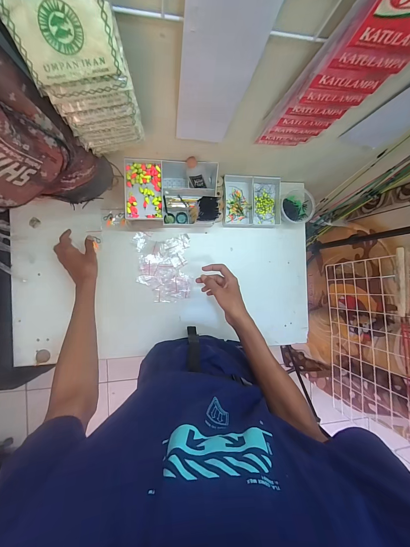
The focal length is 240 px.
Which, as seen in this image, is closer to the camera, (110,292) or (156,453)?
(156,453)

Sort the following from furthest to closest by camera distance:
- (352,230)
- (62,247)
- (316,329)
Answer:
(316,329), (352,230), (62,247)

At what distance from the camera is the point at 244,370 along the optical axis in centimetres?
49.6

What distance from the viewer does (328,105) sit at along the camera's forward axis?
37.3cm

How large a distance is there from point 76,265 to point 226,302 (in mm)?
349

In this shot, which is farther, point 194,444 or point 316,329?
point 316,329

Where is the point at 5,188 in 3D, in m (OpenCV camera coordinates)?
(-0.277, -0.118, 0.337)

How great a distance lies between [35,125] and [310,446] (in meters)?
0.51

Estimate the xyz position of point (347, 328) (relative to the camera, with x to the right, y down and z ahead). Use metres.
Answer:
(0.555, 0.215, 0.946)

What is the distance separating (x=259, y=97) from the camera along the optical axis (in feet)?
1.31

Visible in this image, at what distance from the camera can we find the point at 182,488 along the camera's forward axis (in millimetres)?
212

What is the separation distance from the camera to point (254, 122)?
18.25 inches

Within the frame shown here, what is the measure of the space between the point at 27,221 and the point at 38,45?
497mm

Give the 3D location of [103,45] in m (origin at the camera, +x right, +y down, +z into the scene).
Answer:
(-0.103, -0.232, 0.247)

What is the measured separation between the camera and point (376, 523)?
0.20 meters

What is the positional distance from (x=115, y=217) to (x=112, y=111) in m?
0.36

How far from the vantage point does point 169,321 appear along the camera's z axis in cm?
67.9

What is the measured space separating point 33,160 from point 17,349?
51.1cm

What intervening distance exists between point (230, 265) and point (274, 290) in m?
0.15

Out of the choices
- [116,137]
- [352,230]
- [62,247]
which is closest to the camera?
[116,137]

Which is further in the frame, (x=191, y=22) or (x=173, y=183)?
(x=173, y=183)

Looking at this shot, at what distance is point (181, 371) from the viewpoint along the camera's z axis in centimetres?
45.5

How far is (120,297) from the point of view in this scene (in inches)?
26.01
